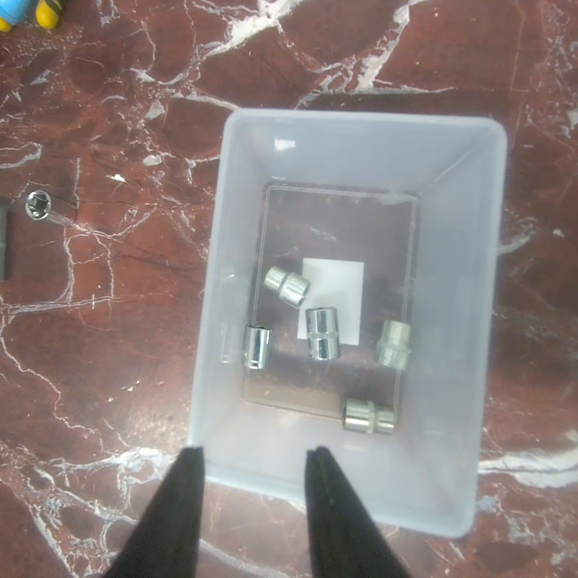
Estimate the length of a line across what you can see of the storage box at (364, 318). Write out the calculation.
Real size ≈ 10.9 cm
Edges: (203, 304), (489, 330)
Size in pixels = √((489 - 203)² + (330 - 304)²) = 287 px
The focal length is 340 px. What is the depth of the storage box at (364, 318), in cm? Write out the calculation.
Depth = focal length × real size / size in pixels = 340 × 10.9 / 287 = 12.9 cm
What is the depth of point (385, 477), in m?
0.15
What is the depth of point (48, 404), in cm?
23.1
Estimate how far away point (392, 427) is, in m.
0.18
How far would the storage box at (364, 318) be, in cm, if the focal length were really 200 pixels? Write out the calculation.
Depth = focal length × real size / size in pixels = 200 × 10.9 / 287 = 7.6 cm
